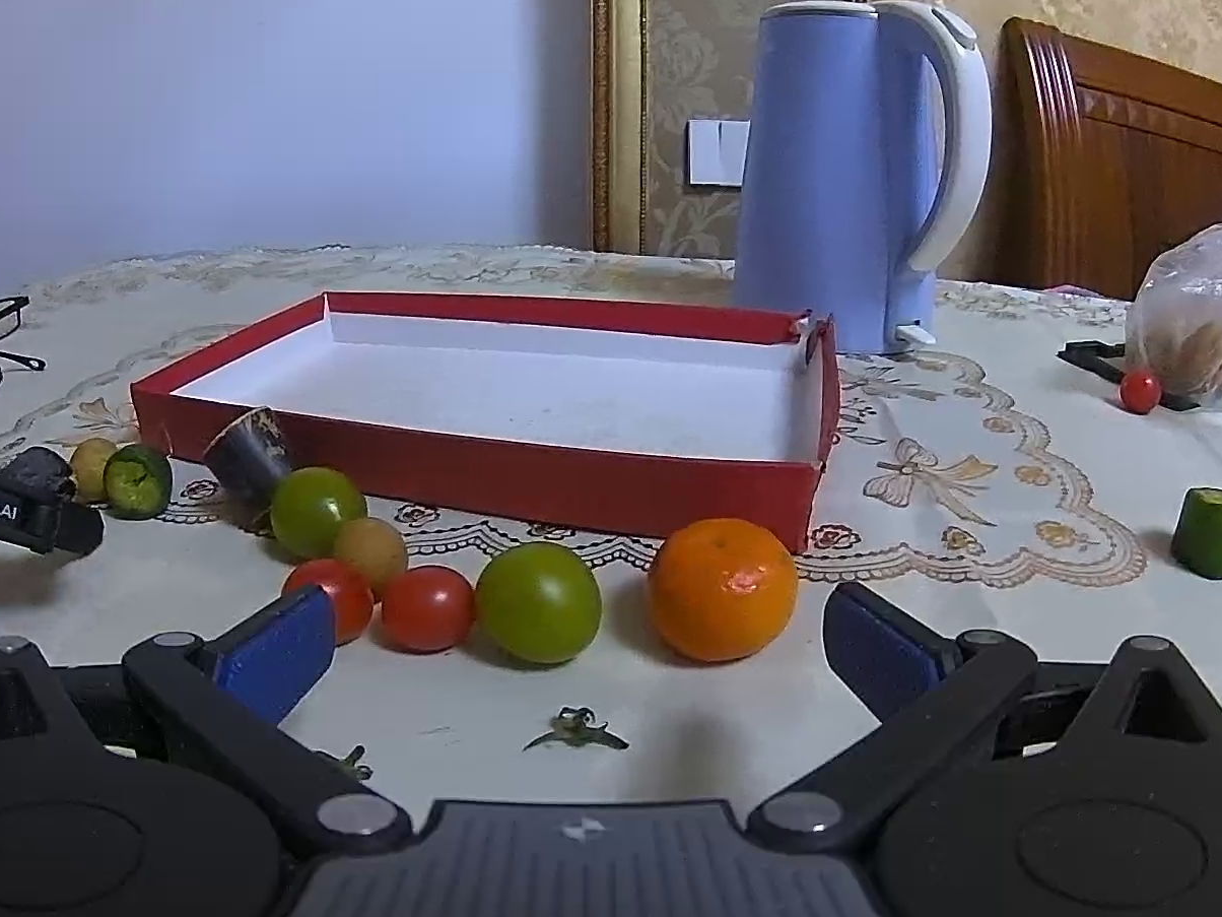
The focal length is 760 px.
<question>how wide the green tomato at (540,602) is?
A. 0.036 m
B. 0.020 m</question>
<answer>A. 0.036 m</answer>
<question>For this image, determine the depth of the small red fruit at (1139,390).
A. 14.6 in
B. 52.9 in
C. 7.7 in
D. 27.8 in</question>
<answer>A. 14.6 in</answer>
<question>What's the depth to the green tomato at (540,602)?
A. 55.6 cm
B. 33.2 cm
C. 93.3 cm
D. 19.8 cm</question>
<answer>D. 19.8 cm</answer>
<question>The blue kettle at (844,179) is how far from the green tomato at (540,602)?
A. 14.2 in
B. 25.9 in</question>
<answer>A. 14.2 in</answer>
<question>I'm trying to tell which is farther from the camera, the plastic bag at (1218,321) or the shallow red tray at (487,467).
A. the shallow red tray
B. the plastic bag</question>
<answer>B. the plastic bag</answer>
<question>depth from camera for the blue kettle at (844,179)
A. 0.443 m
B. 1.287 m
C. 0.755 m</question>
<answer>A. 0.443 m</answer>
